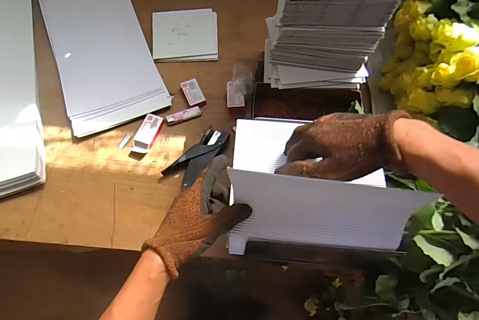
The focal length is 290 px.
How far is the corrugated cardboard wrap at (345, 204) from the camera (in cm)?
38.3
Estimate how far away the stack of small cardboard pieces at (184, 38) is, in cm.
73.1
